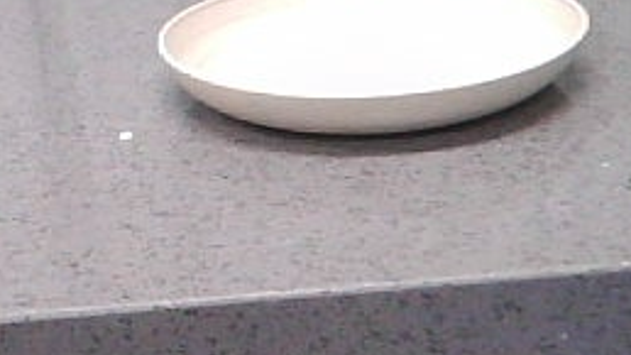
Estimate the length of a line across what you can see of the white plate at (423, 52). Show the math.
True size ≈ 18.7 cm
Edge pixels: (160, 52), (573, 52)
Size in pixels = 573 − 160 = 413 px
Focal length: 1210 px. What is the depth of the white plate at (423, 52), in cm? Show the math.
Distance from the camera = focal length × true size ÷ size in pixels = 1210 × 18.7 ÷ 413 = 54.8 cm
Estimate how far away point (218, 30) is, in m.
0.600
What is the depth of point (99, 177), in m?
0.485
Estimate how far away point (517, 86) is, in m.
0.491
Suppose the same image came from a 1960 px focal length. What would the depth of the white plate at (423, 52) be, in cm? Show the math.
Distance from the camera = focal length × true size ÷ size in pixels = 1960 × 18.7 ÷ 413 = 88.7 cm
